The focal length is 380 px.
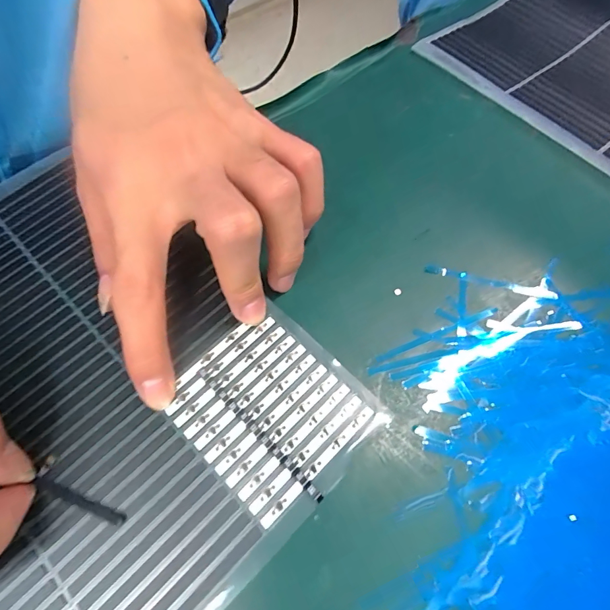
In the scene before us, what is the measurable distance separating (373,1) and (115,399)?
1823mm

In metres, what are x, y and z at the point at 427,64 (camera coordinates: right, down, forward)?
(0.078, -0.151, 0.253)

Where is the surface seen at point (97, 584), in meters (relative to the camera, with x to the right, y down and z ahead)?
(-0.074, 0.100, 0.130)

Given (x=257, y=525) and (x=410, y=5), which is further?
(x=410, y=5)

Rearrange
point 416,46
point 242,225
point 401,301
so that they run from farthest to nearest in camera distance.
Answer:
point 416,46 > point 401,301 > point 242,225

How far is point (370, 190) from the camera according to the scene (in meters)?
0.21

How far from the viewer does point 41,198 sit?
0.693 ft

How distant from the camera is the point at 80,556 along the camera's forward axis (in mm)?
133

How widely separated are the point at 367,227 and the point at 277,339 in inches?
2.98

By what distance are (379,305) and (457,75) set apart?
0.17 metres

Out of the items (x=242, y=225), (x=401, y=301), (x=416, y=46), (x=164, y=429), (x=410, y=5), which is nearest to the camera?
(x=242, y=225)

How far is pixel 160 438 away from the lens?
0.502ft

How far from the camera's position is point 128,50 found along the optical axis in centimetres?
16.7

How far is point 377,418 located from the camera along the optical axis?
0.15 m

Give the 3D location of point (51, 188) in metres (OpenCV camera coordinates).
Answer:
(-0.141, -0.064, 0.215)

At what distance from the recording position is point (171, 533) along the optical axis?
5.45 inches

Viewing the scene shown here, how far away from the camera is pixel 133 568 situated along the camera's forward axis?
133 millimetres

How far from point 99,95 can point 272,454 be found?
0.539 ft

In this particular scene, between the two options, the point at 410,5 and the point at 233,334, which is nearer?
the point at 233,334

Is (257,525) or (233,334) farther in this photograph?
(233,334)

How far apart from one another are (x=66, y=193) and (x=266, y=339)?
0.14m

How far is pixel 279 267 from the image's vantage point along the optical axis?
16.7 cm

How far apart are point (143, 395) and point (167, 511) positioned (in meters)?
0.05
